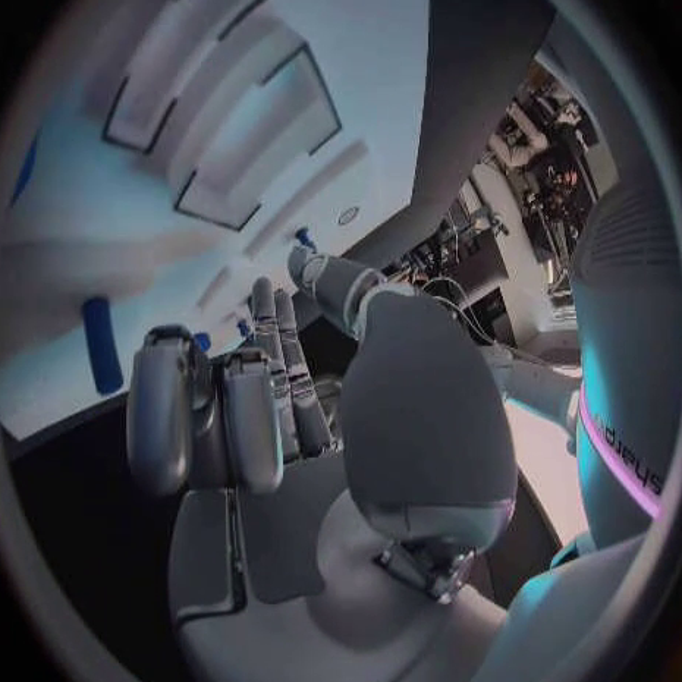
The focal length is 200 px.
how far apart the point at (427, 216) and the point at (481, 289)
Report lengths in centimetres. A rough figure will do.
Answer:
Roughly 123 centimetres in a straight line.
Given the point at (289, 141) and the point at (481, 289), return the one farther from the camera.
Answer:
The point at (481, 289) is the more distant one.
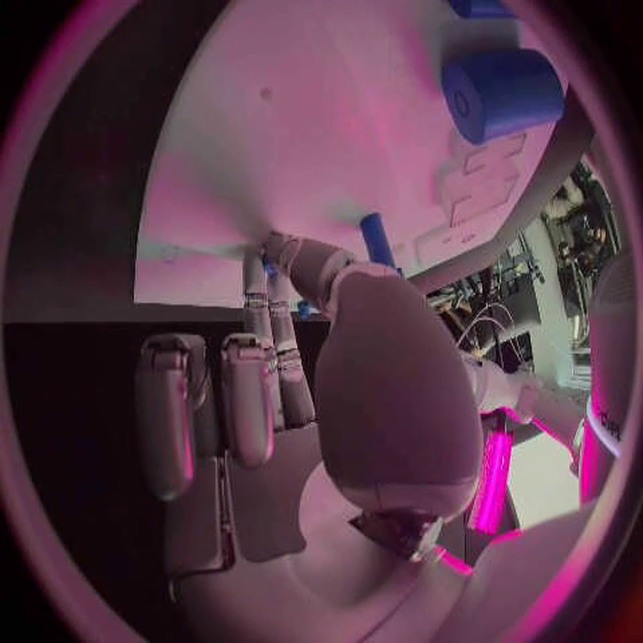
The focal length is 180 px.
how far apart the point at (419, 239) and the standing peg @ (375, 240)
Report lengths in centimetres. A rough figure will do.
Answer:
Roughly 11 centimetres in a straight line.
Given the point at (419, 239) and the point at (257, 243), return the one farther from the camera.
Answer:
The point at (419, 239) is the more distant one.
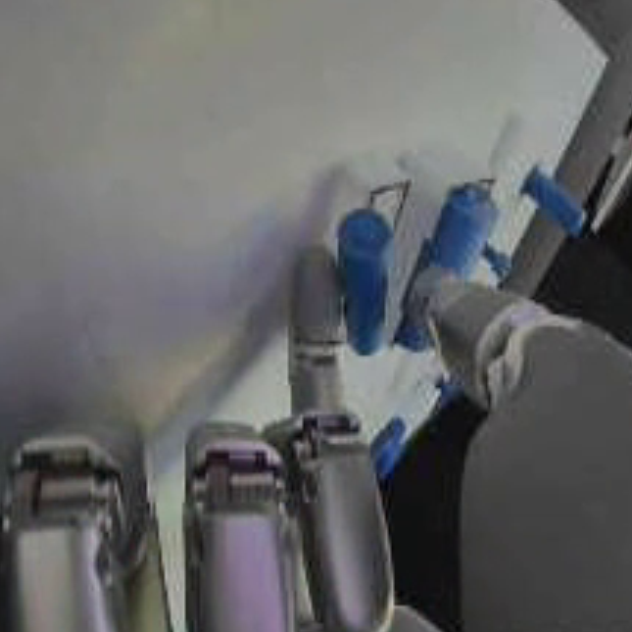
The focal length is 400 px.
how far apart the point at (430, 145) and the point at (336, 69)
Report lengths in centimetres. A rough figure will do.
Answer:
Roughly 6 centimetres in a straight line.
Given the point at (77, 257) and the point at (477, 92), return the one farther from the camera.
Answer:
The point at (477, 92) is the more distant one.
